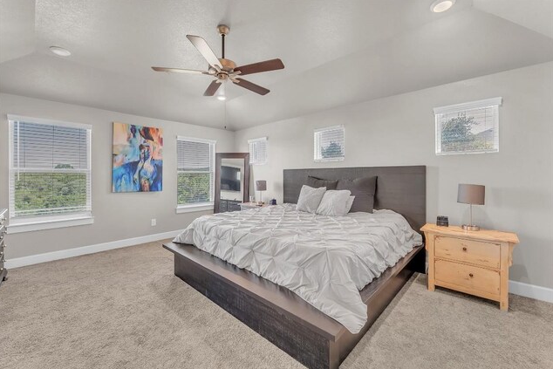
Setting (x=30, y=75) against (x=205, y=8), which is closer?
(x=205, y=8)

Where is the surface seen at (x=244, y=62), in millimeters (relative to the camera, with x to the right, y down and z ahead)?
(-427, -1629, 3260)

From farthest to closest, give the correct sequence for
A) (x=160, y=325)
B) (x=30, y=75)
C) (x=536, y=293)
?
1. (x=30, y=75)
2. (x=536, y=293)
3. (x=160, y=325)

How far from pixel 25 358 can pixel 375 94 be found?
470 cm

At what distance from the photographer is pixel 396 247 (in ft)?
8.80

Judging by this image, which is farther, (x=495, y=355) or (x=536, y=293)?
(x=536, y=293)

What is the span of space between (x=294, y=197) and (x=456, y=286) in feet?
9.46

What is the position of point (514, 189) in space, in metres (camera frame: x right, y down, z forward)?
(2.69, 0.06, 2.78)

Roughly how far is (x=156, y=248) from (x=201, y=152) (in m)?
2.35

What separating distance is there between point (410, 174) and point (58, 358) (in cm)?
414

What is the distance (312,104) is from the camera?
441 cm

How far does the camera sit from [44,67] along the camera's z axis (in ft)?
10.5

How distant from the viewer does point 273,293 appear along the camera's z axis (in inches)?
76.0

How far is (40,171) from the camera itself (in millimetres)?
3723

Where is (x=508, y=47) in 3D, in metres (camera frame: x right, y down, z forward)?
(2.40, -1.42, 2.54)

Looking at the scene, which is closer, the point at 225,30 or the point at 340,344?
the point at 340,344

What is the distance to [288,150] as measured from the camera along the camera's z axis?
16.9 ft

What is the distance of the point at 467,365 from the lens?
1.70m

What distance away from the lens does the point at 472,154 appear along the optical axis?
3.04 m

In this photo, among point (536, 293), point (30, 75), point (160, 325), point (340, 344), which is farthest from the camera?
point (30, 75)

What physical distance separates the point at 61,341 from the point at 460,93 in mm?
4871

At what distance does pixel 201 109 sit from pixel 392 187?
3919 millimetres

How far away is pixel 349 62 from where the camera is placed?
3.25m
